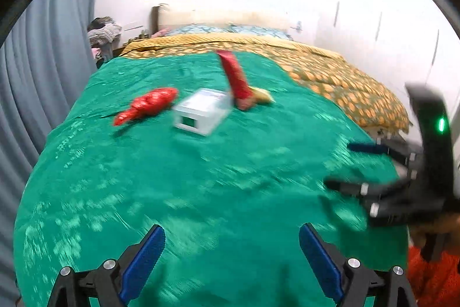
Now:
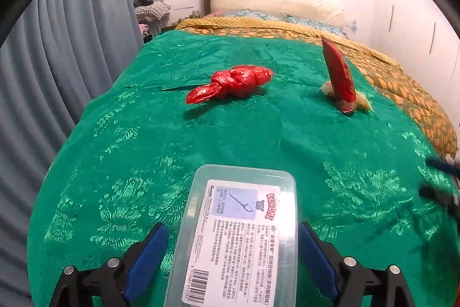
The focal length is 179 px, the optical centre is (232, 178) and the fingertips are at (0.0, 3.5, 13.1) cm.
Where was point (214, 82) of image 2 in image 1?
[132, 107]
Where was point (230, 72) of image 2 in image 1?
[145, 97]
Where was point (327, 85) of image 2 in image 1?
[229, 89]
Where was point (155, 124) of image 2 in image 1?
[94, 144]
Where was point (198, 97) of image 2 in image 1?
[121, 120]
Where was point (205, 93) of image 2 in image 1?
[126, 116]
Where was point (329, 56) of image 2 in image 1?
[223, 66]
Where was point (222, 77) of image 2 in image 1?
[137, 103]
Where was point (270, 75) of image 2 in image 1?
[176, 93]
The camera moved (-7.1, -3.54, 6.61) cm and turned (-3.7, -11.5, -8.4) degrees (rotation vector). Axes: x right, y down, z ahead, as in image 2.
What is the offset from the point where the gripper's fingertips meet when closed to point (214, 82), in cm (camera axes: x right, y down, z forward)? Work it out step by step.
Match in image 1: (132, 107)
Lens distortion: too large to triangulate
Depth by eye ≈ 19.4 cm
Right of the camera ≈ -2.2 cm
Down from the camera ≈ -11.7 cm
Offset = (right, down, depth) - fingertips = (-2.2, -11.7, 19.4) - (0.0, 3.5, 13.1) = (-2.2, -15.2, 6.3) cm
Between the fingers? no
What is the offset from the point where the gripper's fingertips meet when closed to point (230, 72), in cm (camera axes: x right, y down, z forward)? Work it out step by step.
Match in image 1: (145, 97)
Lens distortion: too large to triangulate
Depth by eye ≈ 20.4 cm
Right of the camera ≈ -0.2 cm
Down from the camera ≈ -13.9 cm
Offset = (right, down, depth) - fingertips = (-0.2, -13.9, 20.4) - (0.0, 3.5, 13.1) = (-0.2, -17.4, 7.3) cm
Between the fingers? no
